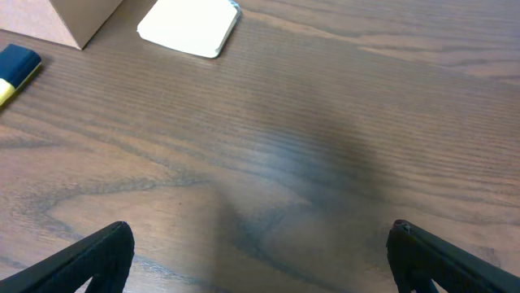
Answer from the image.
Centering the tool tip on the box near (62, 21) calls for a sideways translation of 16 cm left.
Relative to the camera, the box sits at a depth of 21 cm.
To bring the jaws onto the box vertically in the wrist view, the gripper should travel 7 cm up.
